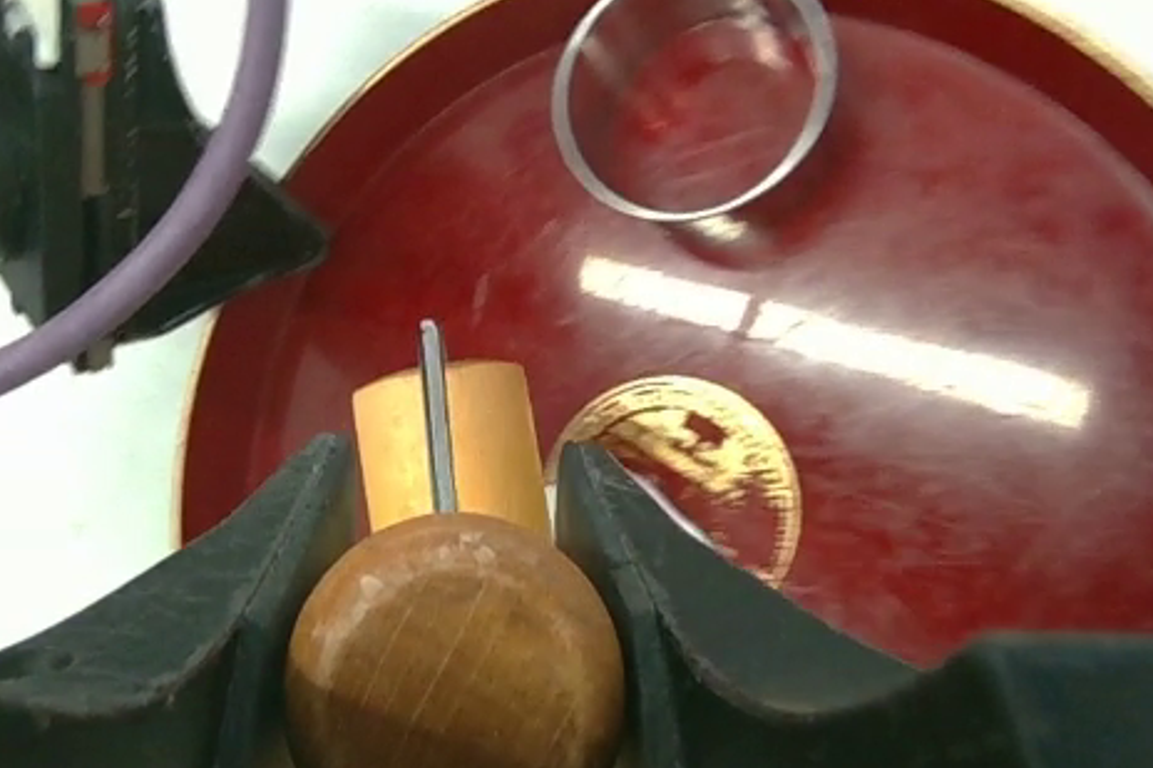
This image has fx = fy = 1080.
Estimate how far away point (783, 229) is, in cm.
29.3
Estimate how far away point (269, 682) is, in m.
0.090
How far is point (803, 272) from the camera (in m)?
0.289
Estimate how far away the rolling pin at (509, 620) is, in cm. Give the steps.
True size ≈ 2.6 cm
Edge pixels: (328, 573), (619, 649)
Size in pixels = sqrt((619 - 328)^2 + (649 - 573)^2) = 301 px
Depth = focal length * true size / size in pixels = 1080 * 2.6 / 301 = 9.3 cm
